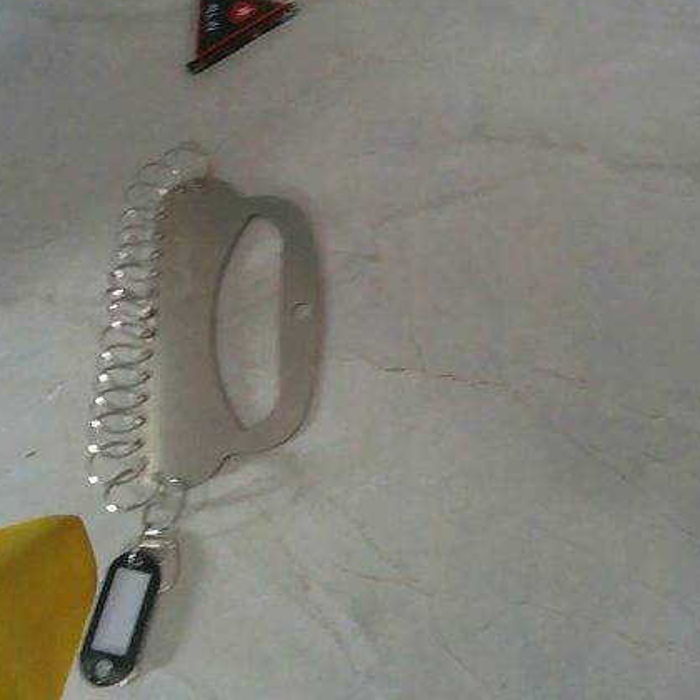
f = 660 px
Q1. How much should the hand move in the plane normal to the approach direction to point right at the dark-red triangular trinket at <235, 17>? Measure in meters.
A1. Left: 0.098 m, then up: 0.055 m.

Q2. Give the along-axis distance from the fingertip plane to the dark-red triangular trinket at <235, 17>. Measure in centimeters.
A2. 32.3 cm.

